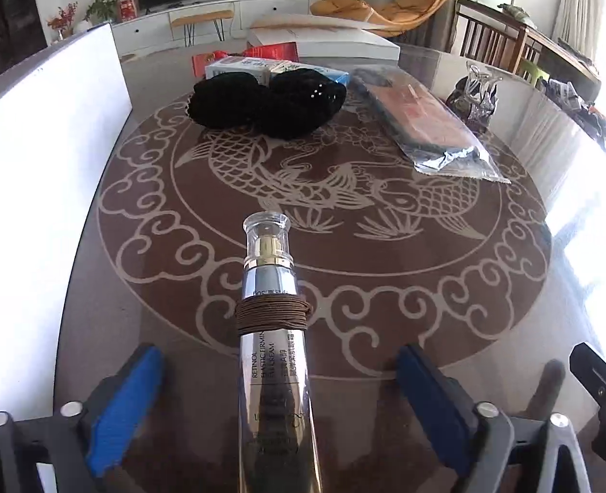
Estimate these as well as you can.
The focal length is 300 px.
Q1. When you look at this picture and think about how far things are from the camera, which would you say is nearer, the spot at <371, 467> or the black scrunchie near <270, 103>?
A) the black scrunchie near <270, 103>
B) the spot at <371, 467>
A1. B

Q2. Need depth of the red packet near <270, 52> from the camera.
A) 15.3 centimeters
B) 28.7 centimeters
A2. B

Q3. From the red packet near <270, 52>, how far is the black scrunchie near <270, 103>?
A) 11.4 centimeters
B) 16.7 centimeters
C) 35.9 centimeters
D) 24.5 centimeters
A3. B

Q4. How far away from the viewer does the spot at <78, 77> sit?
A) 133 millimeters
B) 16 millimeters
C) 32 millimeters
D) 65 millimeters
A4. A

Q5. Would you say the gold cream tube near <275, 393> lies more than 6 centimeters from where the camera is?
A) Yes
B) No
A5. A

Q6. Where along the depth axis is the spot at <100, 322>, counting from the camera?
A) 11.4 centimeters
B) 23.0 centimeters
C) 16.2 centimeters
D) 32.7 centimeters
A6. A

